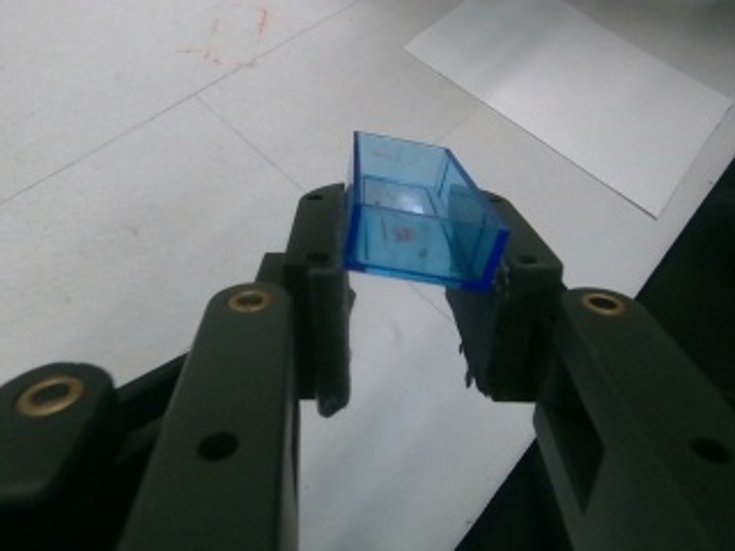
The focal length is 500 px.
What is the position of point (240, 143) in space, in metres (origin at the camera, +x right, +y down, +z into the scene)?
(-0.055, -0.057, 0.215)

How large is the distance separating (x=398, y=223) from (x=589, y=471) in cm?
4.9

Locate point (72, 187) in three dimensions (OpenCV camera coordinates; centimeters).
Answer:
(-11.6, -3.5, 19.4)

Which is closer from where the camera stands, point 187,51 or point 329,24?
point 187,51

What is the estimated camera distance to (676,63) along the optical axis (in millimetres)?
280

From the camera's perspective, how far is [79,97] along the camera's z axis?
21.4 centimetres

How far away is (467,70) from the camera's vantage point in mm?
255

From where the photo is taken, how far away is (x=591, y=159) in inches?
9.36

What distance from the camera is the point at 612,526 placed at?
6.1 cm

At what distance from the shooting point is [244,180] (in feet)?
0.677

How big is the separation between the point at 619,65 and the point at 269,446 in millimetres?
297

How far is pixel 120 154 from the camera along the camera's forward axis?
0.204 meters

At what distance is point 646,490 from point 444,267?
0.048 metres

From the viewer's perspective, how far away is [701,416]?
5.7 centimetres

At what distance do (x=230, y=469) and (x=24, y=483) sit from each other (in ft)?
0.064

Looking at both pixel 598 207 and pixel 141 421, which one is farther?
pixel 598 207

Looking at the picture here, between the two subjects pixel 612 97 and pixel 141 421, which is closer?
pixel 141 421

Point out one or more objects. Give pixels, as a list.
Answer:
- clear blue cap (416, 219)
